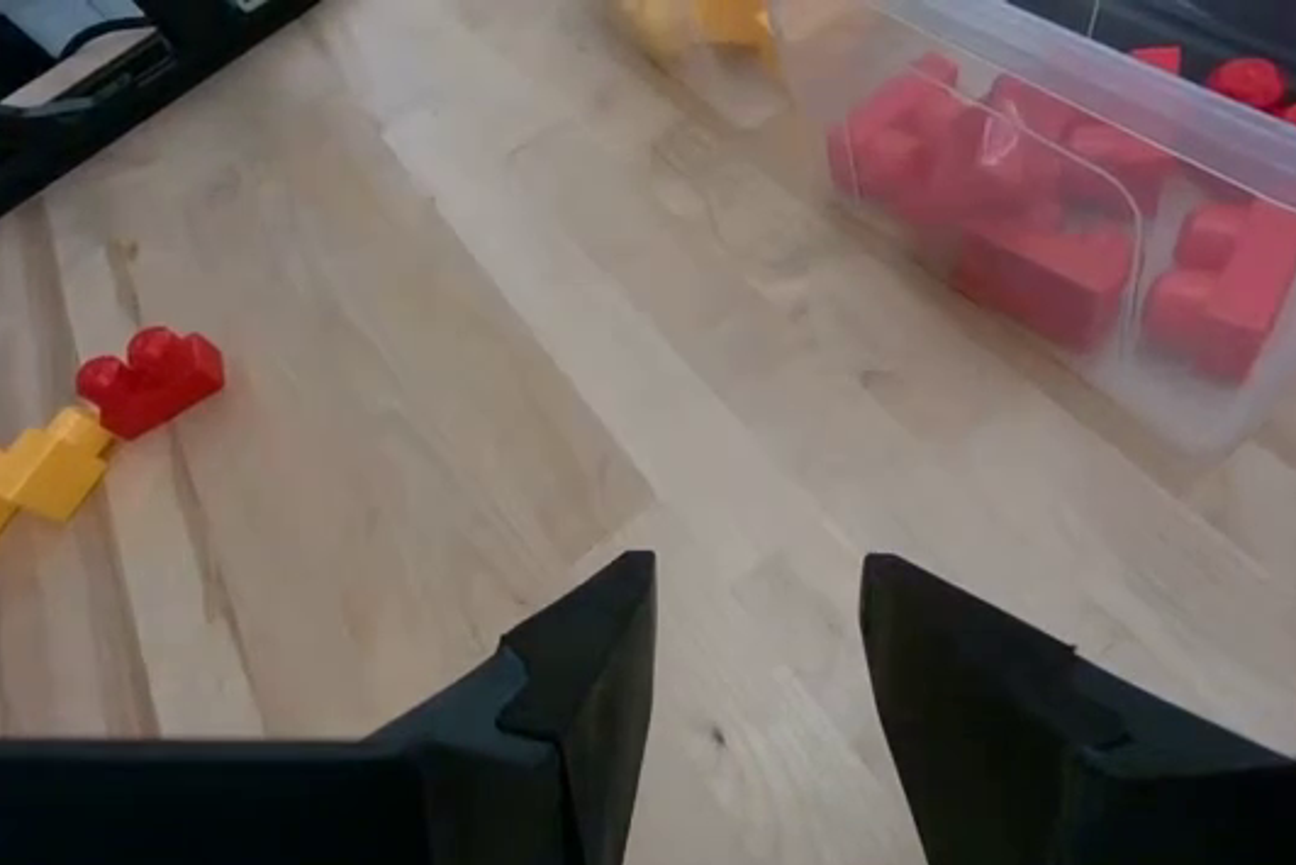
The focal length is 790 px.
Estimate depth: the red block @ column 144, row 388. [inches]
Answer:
Looks like 16.7 in.
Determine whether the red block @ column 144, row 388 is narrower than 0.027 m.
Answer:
No.
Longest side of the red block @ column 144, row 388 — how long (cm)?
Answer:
6.5 cm, roughly.
